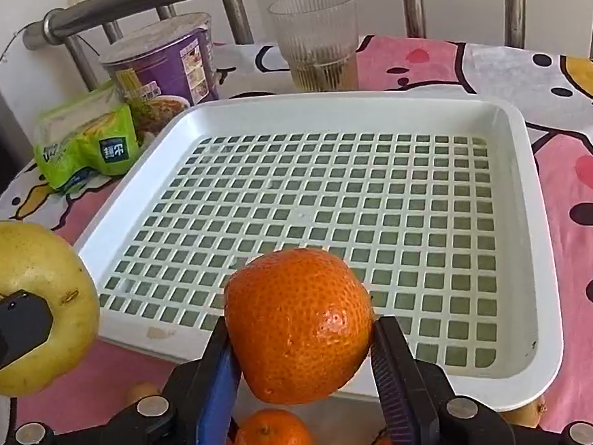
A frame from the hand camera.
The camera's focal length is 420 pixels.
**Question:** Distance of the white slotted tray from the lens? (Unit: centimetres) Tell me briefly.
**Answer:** 28.3 cm from the camera.

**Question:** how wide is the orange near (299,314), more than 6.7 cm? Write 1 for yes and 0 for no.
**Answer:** 0

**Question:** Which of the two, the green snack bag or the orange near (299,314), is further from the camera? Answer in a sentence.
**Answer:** The green snack bag, it's more distant.

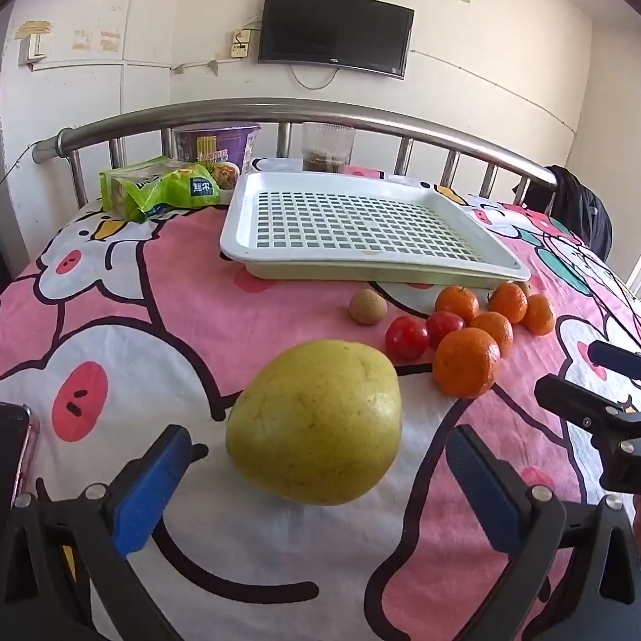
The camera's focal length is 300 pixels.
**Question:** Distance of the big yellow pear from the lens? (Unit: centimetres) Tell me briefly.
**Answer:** 9.3 cm from the camera.

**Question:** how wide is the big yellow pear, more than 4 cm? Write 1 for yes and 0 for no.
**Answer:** 1

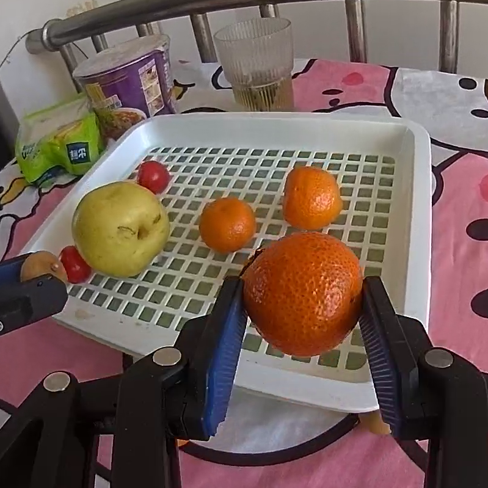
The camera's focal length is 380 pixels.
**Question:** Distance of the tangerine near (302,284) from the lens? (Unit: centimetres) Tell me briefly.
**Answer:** 10.3 cm from the camera.

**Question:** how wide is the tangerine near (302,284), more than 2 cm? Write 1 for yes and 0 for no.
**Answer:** 1

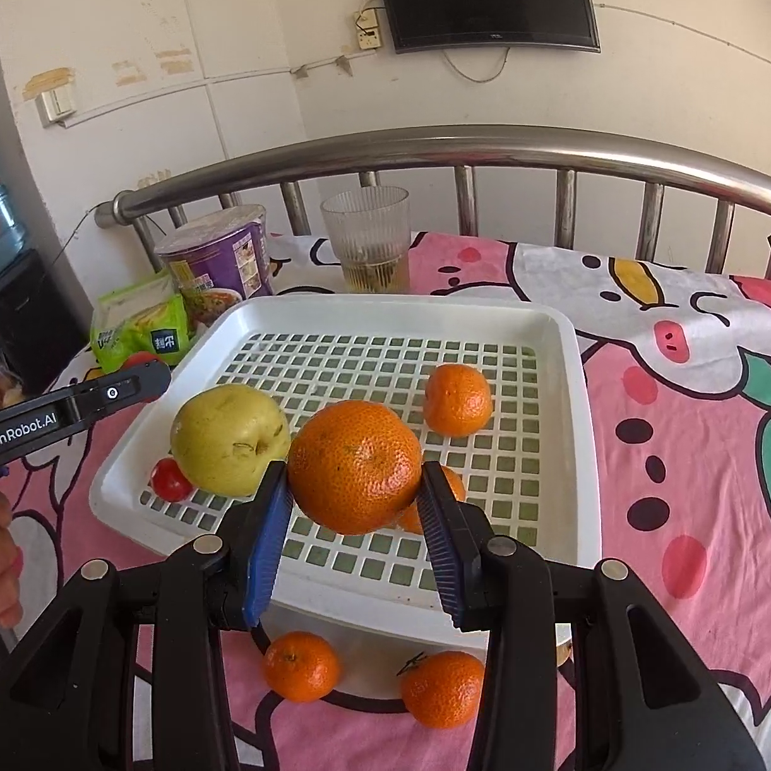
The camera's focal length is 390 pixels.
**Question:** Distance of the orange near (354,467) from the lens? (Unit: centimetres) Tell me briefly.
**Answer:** 10.3 cm from the camera.

